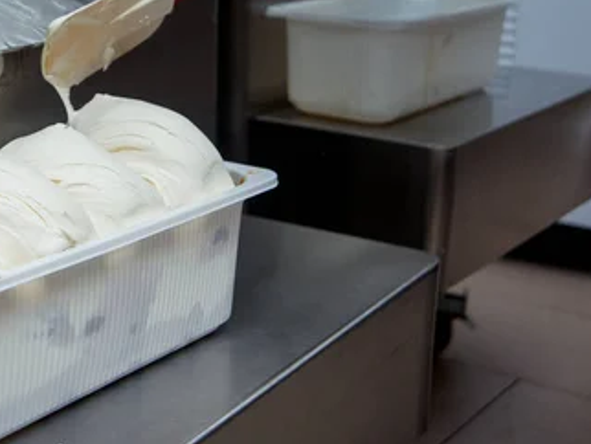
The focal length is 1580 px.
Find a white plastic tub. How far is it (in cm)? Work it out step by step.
Location: (391, 48)
Edge pixels: (289, 66), (501, 30)
Size in the image = sqrt((501 - 289)**2 + (66 - 30)**2) = 215 px
True size ~ 25.0 cm
Depth = focal length * true size / size in the image = 1580 * 25.0 / 215 = 183.7 cm
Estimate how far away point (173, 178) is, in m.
1.34
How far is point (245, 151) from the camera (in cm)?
183.8
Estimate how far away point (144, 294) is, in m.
1.29
